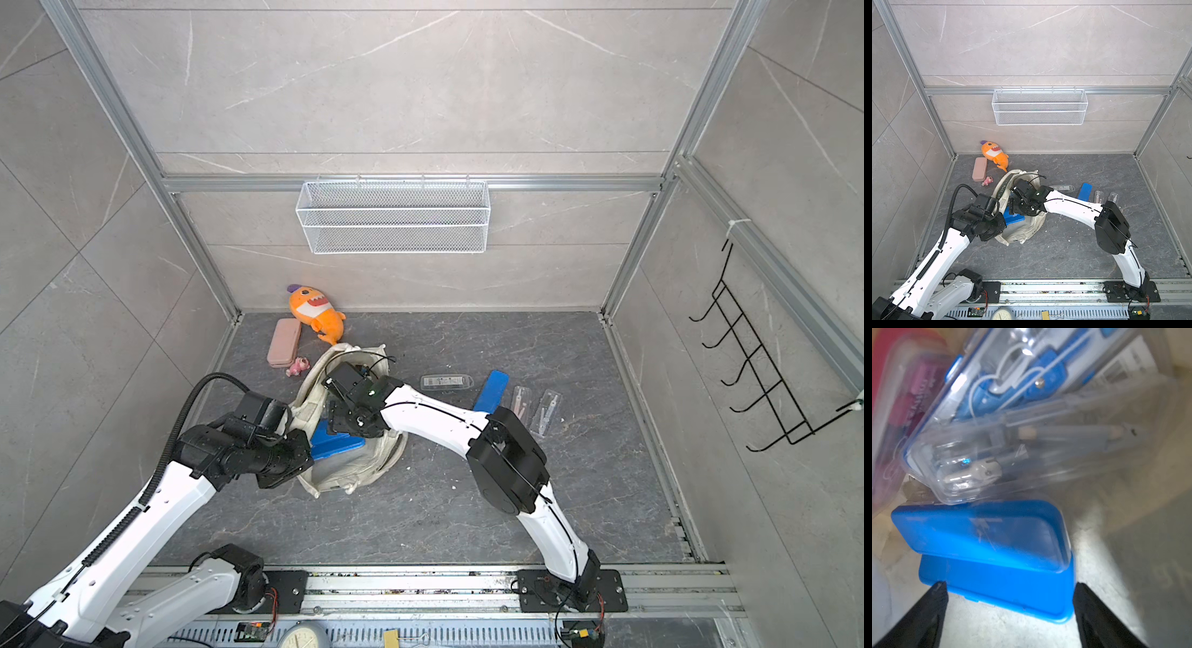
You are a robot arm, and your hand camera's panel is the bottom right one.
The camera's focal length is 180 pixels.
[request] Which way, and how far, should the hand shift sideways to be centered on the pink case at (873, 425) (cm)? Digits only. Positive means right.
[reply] -8.5
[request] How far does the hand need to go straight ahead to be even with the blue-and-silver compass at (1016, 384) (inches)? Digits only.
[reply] 1.8
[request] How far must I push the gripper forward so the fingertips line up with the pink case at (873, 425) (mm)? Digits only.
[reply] 49
